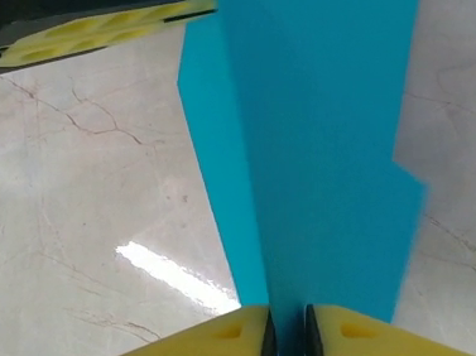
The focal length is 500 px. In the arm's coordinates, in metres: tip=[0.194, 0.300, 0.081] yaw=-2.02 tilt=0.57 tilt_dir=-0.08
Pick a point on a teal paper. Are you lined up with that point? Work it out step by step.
Teal paper: at (293, 75)
Going straight down, the gripper lands at: (337, 270)
Error right in the image ~ -0.012 m
Error up in the image ~ 0.061 m
Image right, in the arm's axes = (cos(yaw), sin(yaw)) = (cos(-2.02), sin(-2.02)) = (-0.434, -0.901)
Image up, in the arm's axes = (-sin(yaw), cos(yaw)) = (0.901, -0.434)
Move = error right * image right + error up * image up = -0.012 * (-0.434, -0.901) + 0.061 * (0.901, -0.434) = (0.060, -0.016) m
Target = tip + move = (0.194, 0.300) + (0.060, -0.016) = (0.254, 0.284) m
Distance to move = sqrt(0.060**2 + (-0.016)**2) = 0.062 m
Lined up (within 0.02 m)? 0.062 >= 0.02, so no
